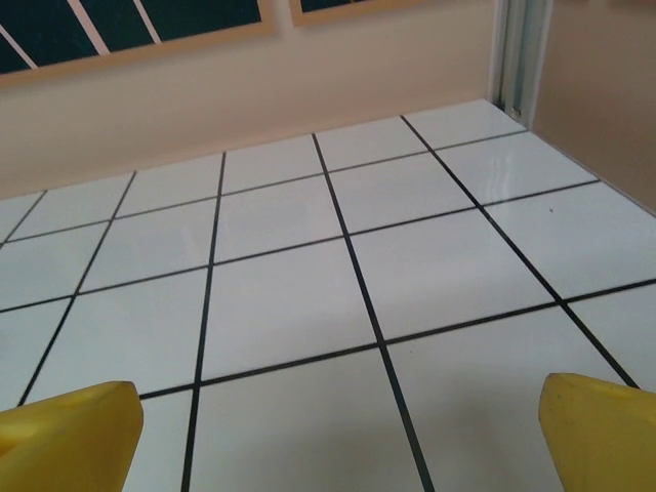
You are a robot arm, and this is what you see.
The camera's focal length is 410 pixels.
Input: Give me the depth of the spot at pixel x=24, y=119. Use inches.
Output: Somewhere near 16.8in.
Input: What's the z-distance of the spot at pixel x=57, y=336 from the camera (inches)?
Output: 10.2in or so.
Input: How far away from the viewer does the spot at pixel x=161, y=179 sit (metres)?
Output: Estimated at 0.416m.
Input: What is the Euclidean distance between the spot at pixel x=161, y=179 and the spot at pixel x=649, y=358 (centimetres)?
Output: It's about 41.4cm.
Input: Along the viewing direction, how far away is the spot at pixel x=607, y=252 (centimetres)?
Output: It's about 24.2cm away.
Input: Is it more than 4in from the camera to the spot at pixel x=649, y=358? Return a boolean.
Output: True
